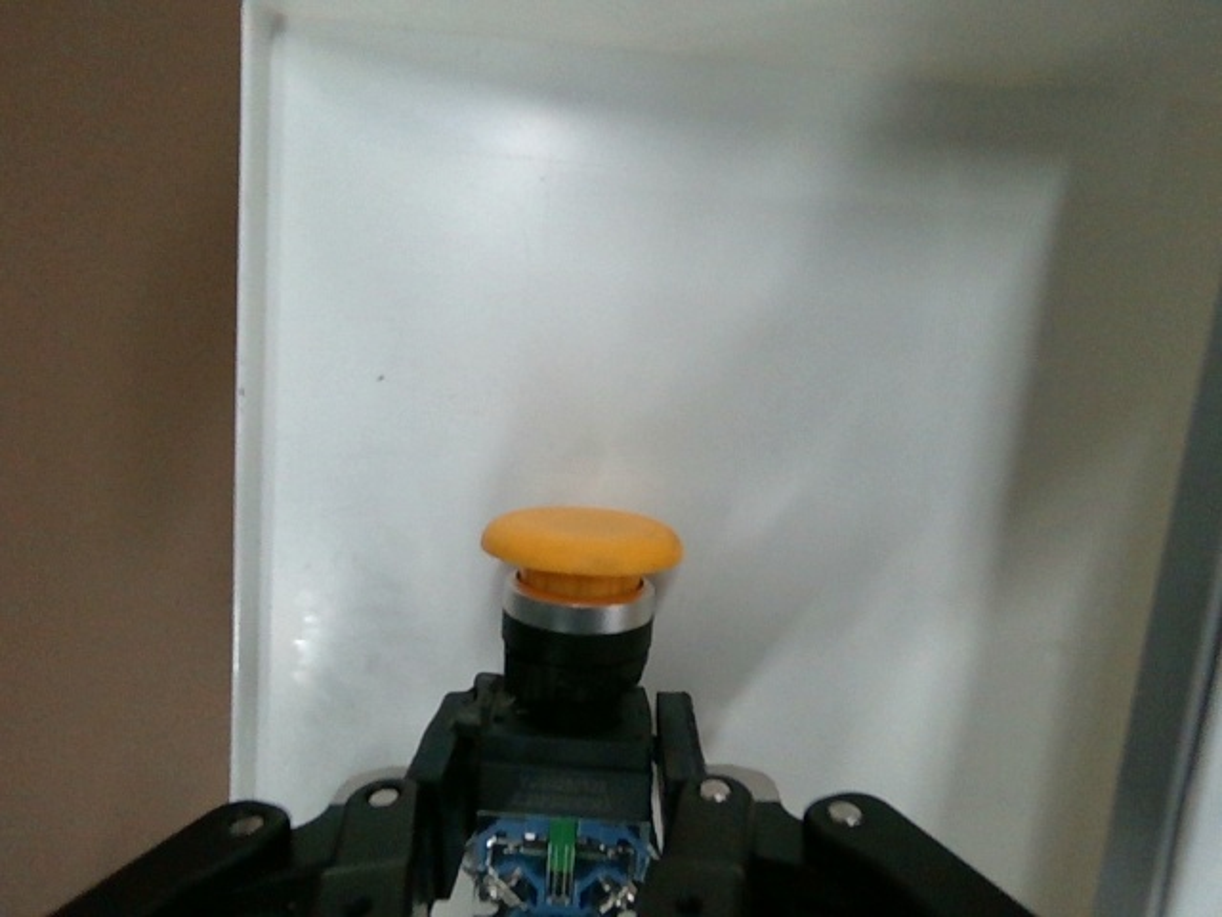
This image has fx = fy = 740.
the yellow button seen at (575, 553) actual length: 0.039 metres
